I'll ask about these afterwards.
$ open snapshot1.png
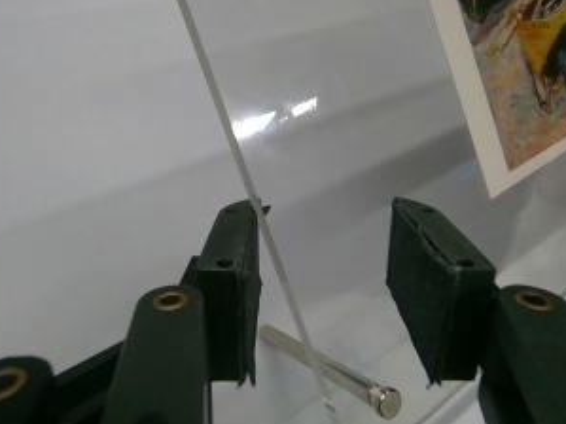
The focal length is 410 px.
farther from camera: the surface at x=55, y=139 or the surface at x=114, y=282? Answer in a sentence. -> Between the surface at x=55, y=139 and the surface at x=114, y=282, the one lying at greater depth is the surface at x=55, y=139.
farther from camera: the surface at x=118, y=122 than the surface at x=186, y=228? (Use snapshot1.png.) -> Yes
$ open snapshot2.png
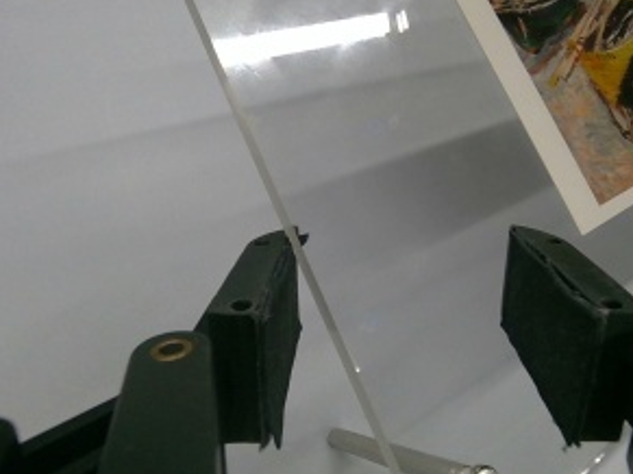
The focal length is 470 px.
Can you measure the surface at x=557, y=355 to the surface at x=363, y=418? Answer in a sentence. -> The direct distance between the surface at x=557, y=355 and the surface at x=363, y=418 works out to 0.090 metres.
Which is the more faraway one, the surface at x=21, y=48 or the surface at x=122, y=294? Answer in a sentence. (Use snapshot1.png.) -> Seen from the camera, of the surface at x=21, y=48 and the surface at x=122, y=294 the further one is the surface at x=21, y=48.
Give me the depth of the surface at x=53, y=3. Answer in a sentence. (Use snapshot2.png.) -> The surface at x=53, y=3 lies at roughly 0.285 metres from the camera.
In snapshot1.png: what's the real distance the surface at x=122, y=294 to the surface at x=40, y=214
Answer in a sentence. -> The distance of the surface at x=122, y=294 from the surface at x=40, y=214 is about 0.060 metres.
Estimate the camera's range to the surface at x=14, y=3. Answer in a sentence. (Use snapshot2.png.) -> The surface at x=14, y=3 sits 0.278 metres from the camera.
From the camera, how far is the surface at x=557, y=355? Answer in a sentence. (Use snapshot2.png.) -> The distance between the lens and the surface at x=557, y=355 is 0.078 metres.
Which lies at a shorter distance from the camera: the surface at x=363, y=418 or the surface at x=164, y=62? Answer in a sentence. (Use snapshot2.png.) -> In the depth comparison of the surface at x=363, y=418 and the surface at x=164, y=62, the closer one is the surface at x=363, y=418.
